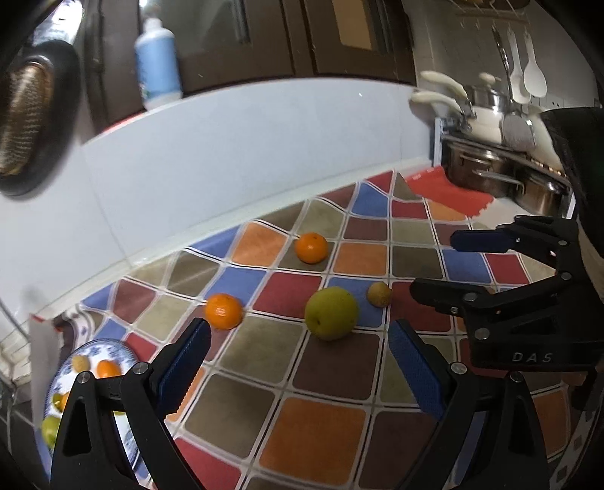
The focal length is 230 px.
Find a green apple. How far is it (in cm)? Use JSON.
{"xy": [331, 312], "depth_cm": 19.9}
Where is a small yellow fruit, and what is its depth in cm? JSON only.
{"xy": [379, 293], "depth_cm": 22.7}
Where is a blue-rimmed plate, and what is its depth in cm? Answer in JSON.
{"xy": [127, 352], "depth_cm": 20.3}
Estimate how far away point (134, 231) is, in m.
0.279
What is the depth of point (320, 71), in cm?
35.6
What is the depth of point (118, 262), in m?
0.282
